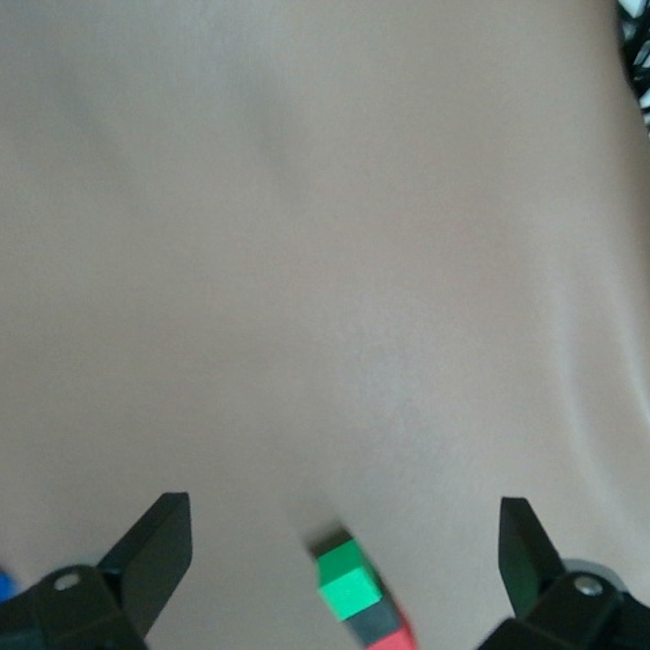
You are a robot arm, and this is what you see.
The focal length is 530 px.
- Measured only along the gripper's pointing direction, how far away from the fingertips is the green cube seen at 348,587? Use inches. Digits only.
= 8.7
